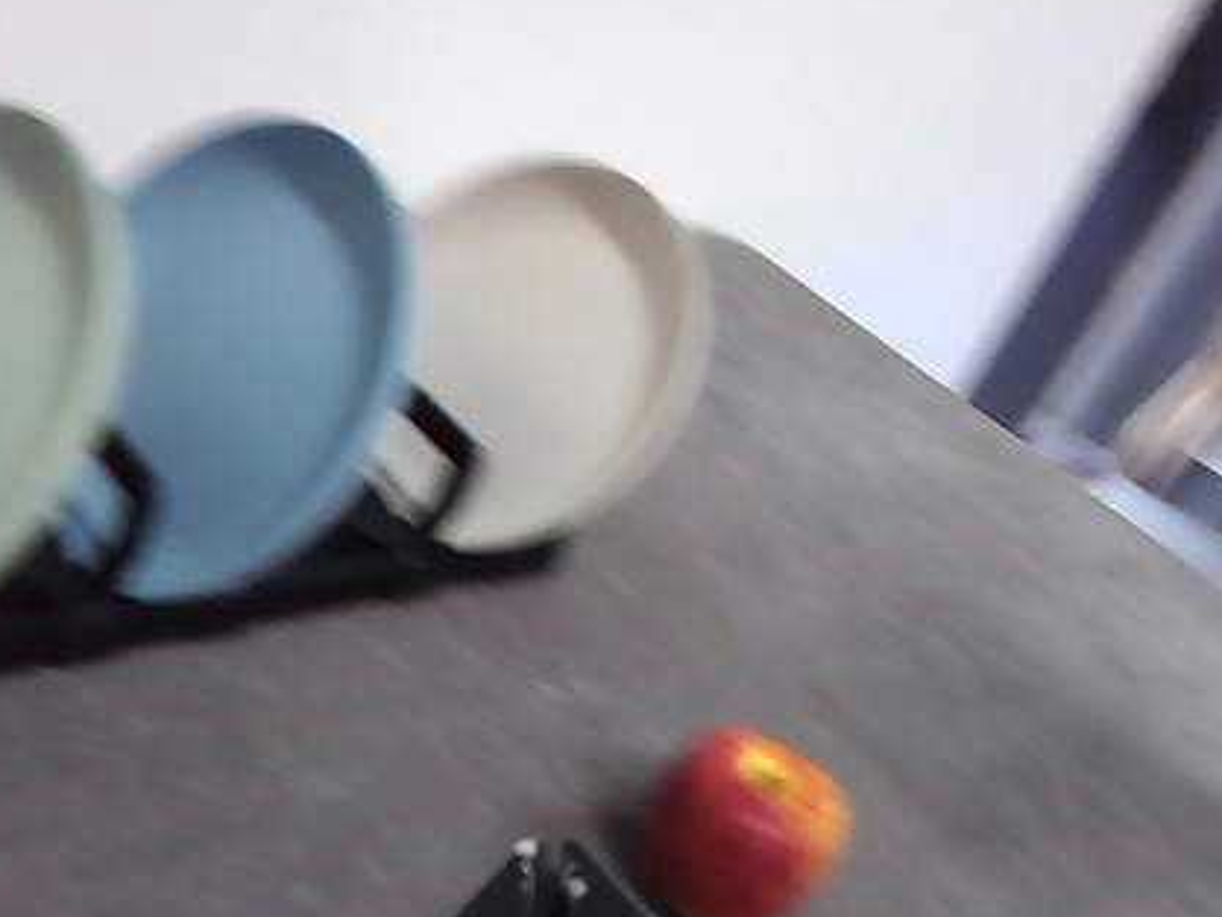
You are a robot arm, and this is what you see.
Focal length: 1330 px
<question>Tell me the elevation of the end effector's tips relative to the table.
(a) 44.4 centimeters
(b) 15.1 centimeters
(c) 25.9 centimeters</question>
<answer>(c) 25.9 centimeters</answer>
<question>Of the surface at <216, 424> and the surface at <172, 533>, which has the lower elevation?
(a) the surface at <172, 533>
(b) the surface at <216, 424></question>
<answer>(a) the surface at <172, 533></answer>
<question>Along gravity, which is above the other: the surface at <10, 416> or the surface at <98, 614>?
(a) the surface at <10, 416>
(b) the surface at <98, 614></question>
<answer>(a) the surface at <10, 416></answer>
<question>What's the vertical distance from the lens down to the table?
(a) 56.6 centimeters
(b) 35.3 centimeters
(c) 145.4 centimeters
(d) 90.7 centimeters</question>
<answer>(b) 35.3 centimeters</answer>
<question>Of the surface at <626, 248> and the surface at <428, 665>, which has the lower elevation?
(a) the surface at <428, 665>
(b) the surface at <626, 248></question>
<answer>(a) the surface at <428, 665></answer>
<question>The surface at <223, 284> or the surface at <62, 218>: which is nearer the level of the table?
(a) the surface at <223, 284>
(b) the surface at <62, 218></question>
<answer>(a) the surface at <223, 284></answer>
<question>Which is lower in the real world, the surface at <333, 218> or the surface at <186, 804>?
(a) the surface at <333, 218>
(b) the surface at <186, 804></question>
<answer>(b) the surface at <186, 804></answer>
